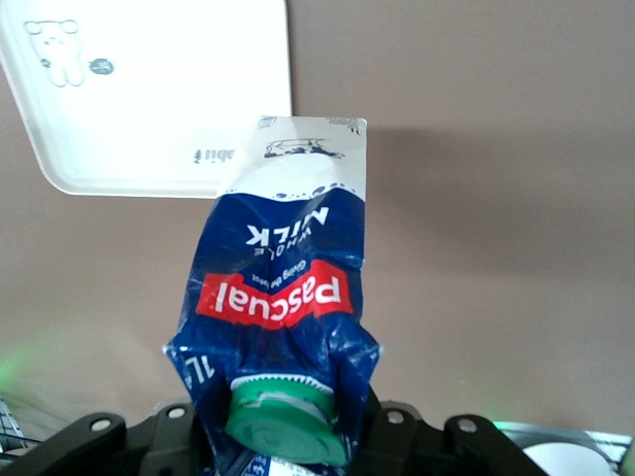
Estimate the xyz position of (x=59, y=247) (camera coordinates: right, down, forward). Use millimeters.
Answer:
(-353, 13, 542)

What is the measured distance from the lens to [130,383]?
2.143 ft

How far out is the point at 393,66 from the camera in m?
0.376

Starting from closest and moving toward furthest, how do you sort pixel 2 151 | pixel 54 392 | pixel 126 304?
1. pixel 2 151
2. pixel 126 304
3. pixel 54 392

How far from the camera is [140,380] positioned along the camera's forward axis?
0.645 metres

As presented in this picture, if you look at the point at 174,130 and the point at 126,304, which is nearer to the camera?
the point at 174,130

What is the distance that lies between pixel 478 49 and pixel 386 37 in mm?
85

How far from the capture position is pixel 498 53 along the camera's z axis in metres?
0.358

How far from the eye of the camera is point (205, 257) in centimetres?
13.3

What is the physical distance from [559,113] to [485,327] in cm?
26.2

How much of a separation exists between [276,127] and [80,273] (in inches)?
18.47

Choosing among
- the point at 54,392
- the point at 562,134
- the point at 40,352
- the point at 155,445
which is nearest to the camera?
the point at 155,445

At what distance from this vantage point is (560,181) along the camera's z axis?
15.82 inches

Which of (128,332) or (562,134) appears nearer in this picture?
(562,134)

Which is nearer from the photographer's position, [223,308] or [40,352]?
[223,308]

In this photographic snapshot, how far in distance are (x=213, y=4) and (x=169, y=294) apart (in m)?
0.362

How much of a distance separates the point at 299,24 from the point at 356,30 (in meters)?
0.053

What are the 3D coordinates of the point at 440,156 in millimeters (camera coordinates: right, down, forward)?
(126, -84, 408)

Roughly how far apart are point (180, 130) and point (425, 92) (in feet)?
0.855

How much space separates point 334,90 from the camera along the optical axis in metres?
0.394

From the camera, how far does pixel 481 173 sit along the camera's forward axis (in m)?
0.410

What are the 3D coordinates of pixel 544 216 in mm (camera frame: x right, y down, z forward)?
(242, -23, 421)

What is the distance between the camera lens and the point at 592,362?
49.8 cm
